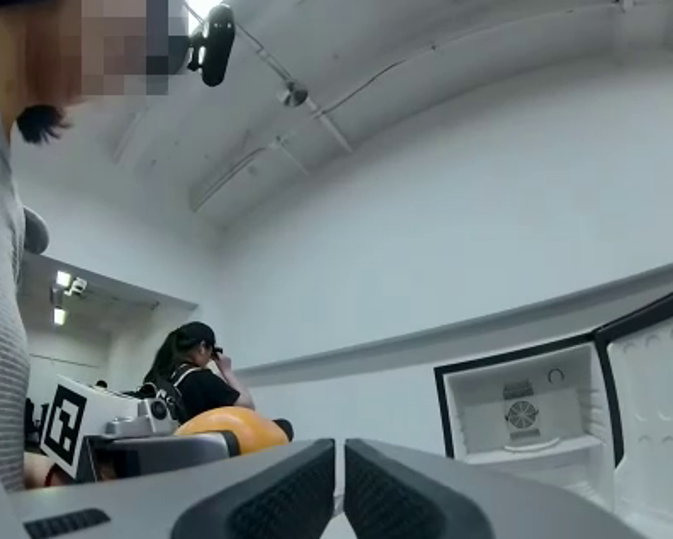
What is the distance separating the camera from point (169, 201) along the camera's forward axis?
2.394 m

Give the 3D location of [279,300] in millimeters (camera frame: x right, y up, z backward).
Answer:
(-435, -227, -1923)

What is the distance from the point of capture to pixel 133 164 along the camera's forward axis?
205.4 centimetres

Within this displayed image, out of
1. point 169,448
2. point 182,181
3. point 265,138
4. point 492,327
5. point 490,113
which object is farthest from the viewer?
point 182,181

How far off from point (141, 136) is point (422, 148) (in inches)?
90.09

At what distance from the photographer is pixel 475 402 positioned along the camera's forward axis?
67.7 centimetres

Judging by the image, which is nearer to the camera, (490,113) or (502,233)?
(502,233)

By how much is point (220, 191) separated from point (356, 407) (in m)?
2.293

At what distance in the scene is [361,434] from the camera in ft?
4.240

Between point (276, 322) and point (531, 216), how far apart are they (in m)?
1.750

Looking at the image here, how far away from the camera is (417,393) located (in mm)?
1227

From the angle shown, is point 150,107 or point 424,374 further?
point 150,107

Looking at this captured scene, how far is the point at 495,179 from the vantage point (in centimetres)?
132.4

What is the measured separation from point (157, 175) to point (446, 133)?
264.5 centimetres

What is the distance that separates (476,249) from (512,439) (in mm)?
930

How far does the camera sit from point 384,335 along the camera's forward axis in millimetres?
1357

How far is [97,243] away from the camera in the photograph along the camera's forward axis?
5.525 ft

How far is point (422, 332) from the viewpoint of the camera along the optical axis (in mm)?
1270

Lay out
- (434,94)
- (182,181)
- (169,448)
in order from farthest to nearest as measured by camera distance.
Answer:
(182,181), (434,94), (169,448)

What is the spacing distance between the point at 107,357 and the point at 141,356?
1630mm

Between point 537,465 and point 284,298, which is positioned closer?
point 537,465

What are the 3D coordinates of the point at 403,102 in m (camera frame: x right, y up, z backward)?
(0.500, 1.275, -1.815)

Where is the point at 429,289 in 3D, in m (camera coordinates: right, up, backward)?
(0.489, -0.099, -1.315)
